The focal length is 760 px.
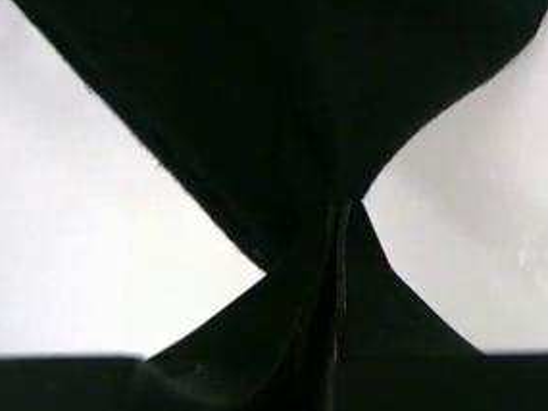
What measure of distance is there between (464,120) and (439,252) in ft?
0.19

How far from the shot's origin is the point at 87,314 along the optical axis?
0.50 metres

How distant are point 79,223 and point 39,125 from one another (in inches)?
2.52

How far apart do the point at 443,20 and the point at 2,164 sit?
0.35m

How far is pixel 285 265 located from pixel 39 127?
0.39 metres

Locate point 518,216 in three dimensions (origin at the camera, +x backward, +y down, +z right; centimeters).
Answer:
(-27.9, 0.4, 9.2)

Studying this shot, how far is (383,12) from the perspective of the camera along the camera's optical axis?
10.49 inches

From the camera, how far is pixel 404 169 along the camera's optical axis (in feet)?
1.01

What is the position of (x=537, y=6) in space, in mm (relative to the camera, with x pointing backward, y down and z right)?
(-249, -69, 91)

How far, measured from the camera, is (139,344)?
469 millimetres

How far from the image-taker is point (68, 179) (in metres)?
0.47

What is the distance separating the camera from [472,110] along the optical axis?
10.97 inches

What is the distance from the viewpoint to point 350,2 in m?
0.27

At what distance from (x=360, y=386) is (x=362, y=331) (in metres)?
0.05

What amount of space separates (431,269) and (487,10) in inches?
4.40

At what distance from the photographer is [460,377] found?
3.4 cm

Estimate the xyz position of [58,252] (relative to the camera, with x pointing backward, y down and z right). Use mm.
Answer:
(-501, 28, -134)

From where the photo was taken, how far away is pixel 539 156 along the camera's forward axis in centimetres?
26.6
